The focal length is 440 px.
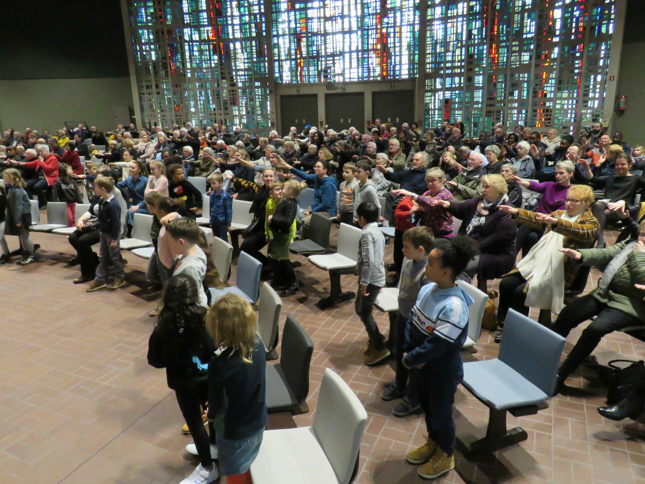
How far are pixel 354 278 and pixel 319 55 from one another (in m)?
15.6

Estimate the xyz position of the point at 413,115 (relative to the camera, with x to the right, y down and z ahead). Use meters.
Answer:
(3.87, -5.37, 18.70)

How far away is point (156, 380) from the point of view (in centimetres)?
419

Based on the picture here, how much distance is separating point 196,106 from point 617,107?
17.3m

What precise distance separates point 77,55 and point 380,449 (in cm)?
2480

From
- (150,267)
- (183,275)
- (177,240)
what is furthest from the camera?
(150,267)

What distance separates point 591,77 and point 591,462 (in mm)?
15302

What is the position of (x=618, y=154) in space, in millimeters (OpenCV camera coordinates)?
(4179, -1233, 6129)

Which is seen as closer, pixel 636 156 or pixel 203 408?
pixel 203 408

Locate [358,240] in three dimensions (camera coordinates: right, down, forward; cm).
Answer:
(45, -2, 556)

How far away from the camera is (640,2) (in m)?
13.4

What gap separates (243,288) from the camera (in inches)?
184

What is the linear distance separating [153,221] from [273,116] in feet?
51.0

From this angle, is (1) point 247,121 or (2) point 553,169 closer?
(2) point 553,169

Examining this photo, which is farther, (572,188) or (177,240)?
(572,188)

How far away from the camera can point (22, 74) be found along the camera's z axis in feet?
70.1

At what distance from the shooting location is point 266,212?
5.90 m

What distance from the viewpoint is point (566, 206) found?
13.5 feet

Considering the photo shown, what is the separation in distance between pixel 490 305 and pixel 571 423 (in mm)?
1587

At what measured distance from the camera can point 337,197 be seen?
7.37 metres

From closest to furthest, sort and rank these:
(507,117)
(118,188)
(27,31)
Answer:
(118,188) → (507,117) → (27,31)

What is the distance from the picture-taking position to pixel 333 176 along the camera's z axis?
7.33 meters

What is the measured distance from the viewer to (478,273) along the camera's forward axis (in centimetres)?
464
